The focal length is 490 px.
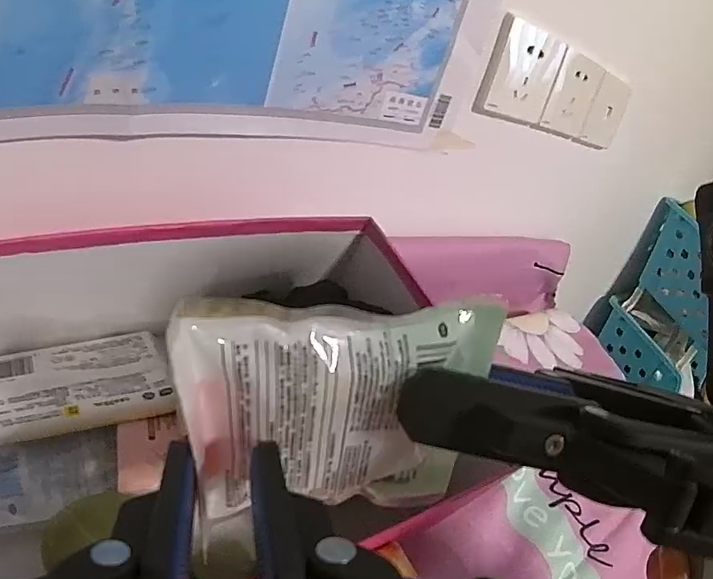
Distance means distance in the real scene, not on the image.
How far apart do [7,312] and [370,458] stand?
20.3cm

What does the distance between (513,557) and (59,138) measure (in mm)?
377

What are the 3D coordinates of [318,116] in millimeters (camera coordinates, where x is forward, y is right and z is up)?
(307, -20, 112)

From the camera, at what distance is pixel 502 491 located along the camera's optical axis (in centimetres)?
31.8

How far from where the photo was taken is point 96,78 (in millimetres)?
211

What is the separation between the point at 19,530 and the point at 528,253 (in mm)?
530

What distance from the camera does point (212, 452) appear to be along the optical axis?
0.109 meters

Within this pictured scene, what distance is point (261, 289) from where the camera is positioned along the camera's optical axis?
30.6cm

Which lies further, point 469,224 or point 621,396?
point 469,224

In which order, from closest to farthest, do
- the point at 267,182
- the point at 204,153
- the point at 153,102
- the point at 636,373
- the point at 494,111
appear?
the point at 153,102, the point at 204,153, the point at 267,182, the point at 494,111, the point at 636,373

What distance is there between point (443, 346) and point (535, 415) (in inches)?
1.56

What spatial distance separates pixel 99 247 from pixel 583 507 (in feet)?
1.290

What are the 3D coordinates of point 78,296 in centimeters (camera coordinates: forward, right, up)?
(23.3, -14.6, -0.2)

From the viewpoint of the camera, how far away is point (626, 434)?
0.310 ft

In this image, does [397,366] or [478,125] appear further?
[478,125]

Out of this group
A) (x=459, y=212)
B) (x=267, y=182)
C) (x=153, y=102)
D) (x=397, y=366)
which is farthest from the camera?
(x=459, y=212)

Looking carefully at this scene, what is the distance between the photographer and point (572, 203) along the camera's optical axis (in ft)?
1.857

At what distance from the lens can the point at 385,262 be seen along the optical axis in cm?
30.1

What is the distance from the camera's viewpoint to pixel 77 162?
0.774 feet

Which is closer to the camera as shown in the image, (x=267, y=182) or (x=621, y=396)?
(x=621, y=396)

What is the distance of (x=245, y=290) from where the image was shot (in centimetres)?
30.0

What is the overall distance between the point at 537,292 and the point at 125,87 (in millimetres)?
518

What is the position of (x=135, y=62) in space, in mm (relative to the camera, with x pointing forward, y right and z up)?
(218, -105, 121)
